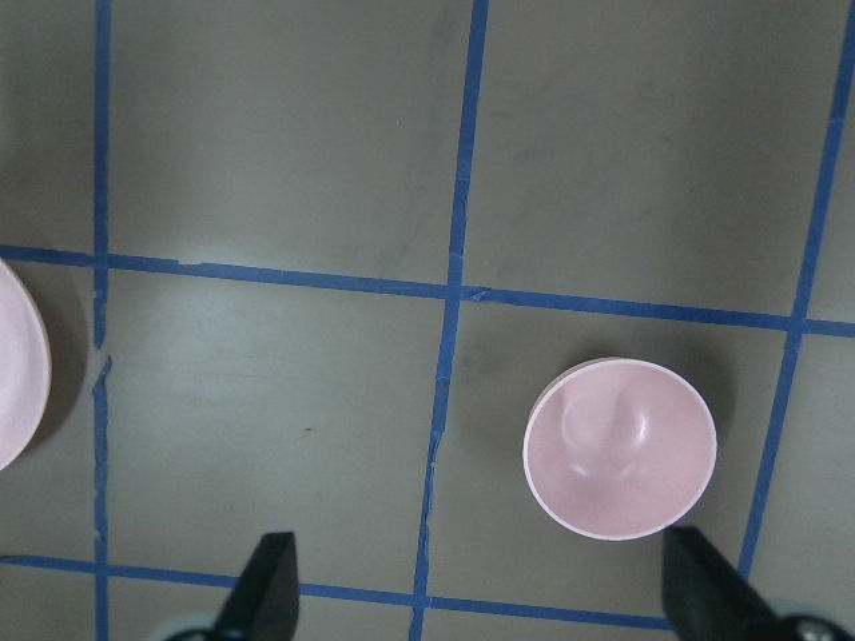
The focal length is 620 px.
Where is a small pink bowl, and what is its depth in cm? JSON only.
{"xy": [619, 450], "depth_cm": 44.3}
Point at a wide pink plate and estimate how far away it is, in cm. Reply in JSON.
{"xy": [24, 354], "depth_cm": 43.6}
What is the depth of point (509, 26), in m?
0.391
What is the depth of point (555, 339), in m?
0.431
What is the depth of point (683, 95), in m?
0.396
